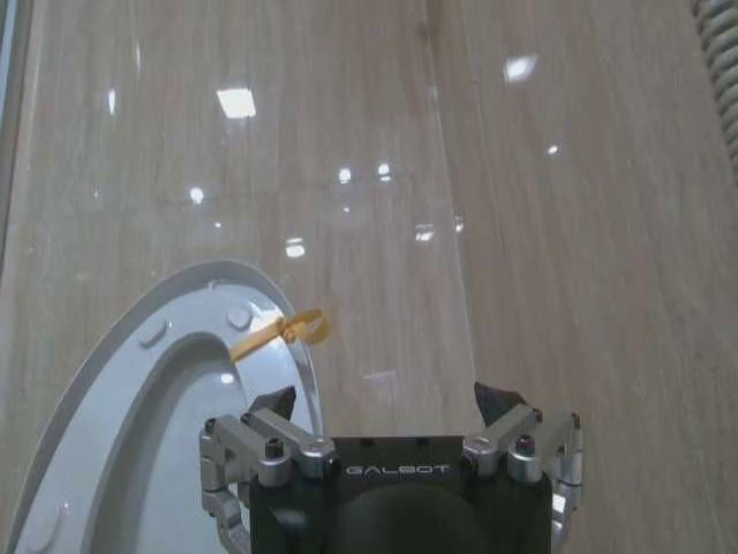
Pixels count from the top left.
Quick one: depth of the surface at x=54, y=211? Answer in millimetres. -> About 867 mm from the camera.
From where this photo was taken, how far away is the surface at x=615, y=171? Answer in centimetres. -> It's 30.9 cm away.
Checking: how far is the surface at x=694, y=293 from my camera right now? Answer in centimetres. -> It's 23.7 cm away.
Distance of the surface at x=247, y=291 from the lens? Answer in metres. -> Its depth is about 0.579 m.
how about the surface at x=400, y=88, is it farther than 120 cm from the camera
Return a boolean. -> false
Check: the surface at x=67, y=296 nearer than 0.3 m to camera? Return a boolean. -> false
